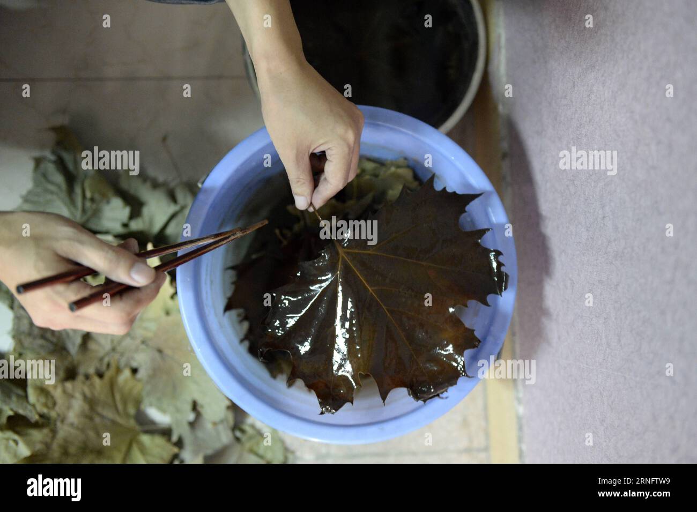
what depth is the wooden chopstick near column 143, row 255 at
about 61.7 cm
